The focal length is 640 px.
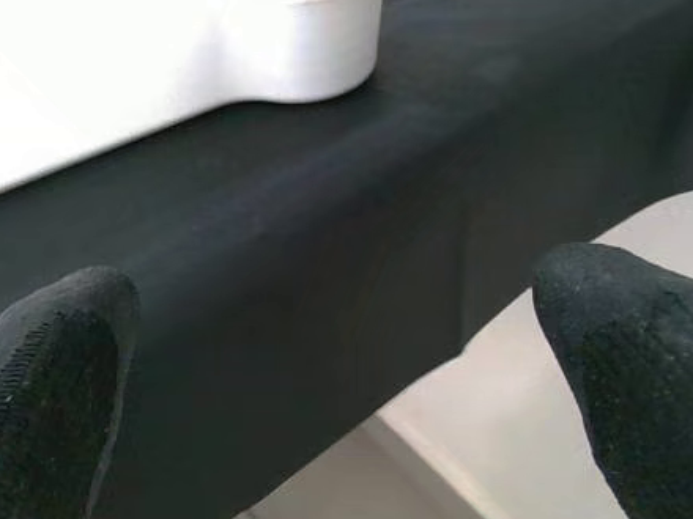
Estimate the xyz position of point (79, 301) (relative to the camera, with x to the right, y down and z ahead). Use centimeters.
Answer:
(-3.5, 0.6, 8.2)

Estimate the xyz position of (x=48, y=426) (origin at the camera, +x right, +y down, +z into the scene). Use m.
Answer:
(-0.032, 0.018, 0.067)

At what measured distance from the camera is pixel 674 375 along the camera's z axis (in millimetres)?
73

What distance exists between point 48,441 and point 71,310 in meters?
0.02

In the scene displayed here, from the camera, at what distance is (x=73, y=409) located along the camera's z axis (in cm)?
7.2

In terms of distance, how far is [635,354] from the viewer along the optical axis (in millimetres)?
79

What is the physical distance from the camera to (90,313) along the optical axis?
83 millimetres

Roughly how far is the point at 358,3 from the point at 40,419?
0.16m

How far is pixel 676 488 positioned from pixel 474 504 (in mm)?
822

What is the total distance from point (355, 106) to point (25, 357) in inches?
6.70

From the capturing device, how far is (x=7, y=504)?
0.195ft

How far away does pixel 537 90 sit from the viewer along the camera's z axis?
24.6 cm

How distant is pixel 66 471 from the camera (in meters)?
0.07

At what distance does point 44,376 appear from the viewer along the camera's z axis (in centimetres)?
7.0

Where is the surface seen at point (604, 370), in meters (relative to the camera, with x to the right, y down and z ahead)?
(0.033, 0.014, 0.085)

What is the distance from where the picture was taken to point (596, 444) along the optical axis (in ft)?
0.29

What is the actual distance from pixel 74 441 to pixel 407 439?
84.1 centimetres

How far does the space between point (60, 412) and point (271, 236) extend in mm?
113
